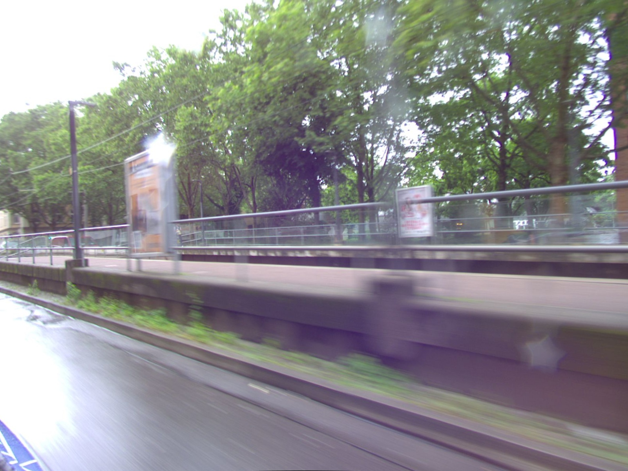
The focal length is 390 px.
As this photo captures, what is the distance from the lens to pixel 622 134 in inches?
906

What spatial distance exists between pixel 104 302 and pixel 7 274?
8.21 meters

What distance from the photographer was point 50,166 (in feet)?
165

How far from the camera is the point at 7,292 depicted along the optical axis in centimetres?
1360

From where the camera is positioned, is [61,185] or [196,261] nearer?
[196,261]

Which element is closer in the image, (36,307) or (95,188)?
(36,307)

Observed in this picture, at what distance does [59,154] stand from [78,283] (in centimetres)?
4099

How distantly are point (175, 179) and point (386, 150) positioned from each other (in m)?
4.29

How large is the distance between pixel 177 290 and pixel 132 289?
138 cm

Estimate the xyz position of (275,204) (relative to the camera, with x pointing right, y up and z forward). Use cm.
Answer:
(-355, 278, 3619)

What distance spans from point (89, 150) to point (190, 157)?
715 inches

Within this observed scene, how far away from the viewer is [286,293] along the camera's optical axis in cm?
521

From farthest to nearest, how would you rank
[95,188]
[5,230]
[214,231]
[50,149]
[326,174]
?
1. [5,230]
2. [50,149]
3. [95,188]
4. [326,174]
5. [214,231]

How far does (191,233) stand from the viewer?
609cm

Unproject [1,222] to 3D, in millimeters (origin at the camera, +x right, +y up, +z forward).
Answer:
(-61657, 2473, 76137)

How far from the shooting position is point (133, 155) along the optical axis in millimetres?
29547

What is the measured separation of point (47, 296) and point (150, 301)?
20.7 feet

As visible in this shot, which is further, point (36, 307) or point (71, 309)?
point (36, 307)

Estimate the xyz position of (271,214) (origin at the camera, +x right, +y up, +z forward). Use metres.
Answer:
(-4.04, 1.94, 36.81)

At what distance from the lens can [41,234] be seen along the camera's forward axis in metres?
75.7

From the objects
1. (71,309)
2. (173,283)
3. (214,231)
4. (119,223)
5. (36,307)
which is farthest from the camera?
(119,223)

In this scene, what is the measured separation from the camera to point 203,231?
19.2 feet

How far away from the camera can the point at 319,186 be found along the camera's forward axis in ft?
82.8
